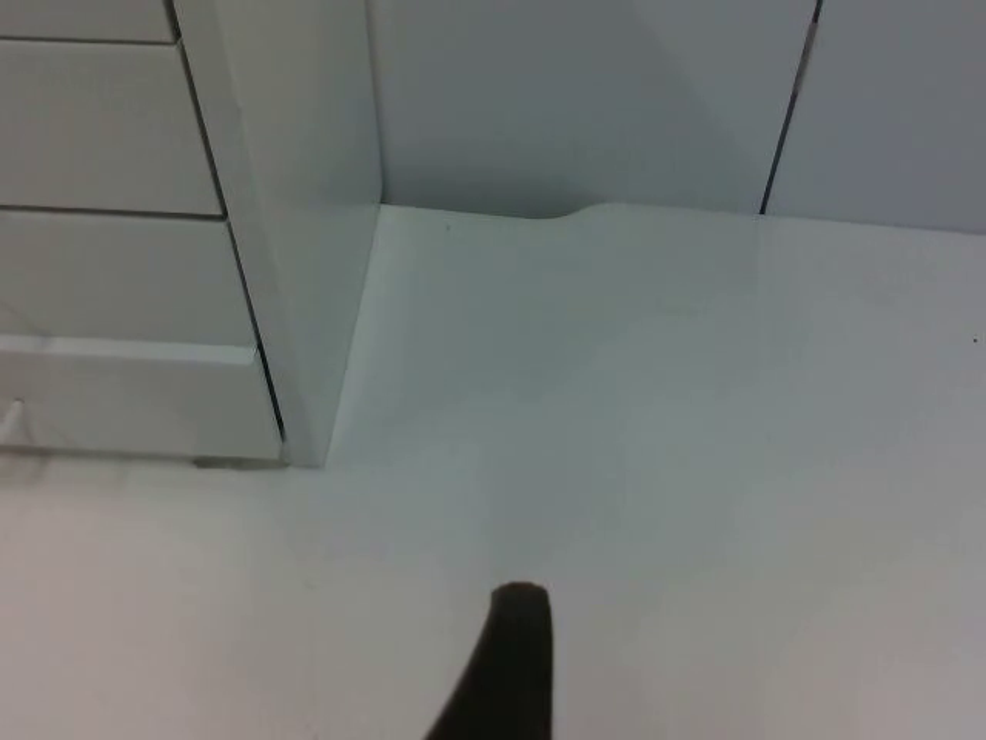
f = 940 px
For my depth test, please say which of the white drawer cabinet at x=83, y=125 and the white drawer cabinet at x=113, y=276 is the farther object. the white drawer cabinet at x=113, y=276
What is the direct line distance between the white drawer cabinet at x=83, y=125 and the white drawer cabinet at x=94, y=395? 158 mm
